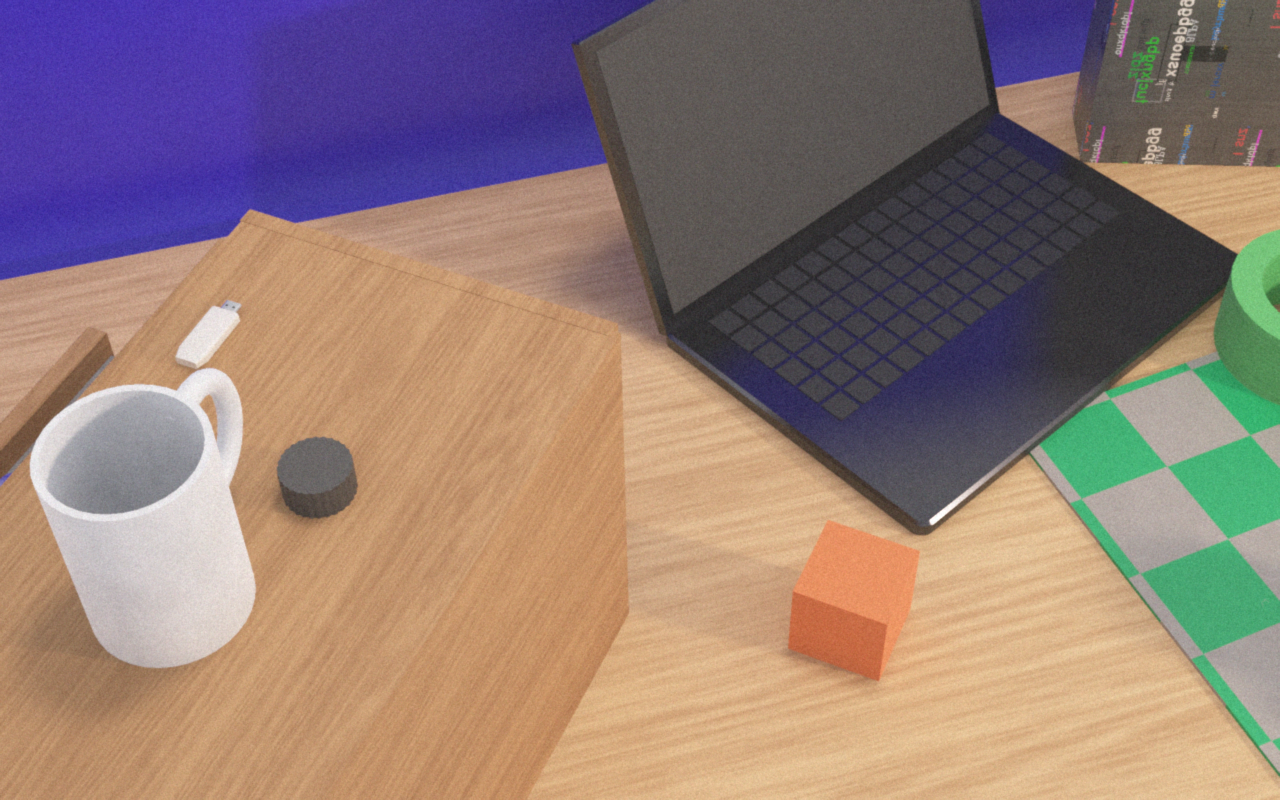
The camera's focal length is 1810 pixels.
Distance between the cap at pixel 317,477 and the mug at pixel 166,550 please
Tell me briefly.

About 101 mm.

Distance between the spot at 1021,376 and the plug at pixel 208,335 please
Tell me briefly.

About 496 mm.

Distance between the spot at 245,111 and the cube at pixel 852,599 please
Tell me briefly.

About 524 mm.

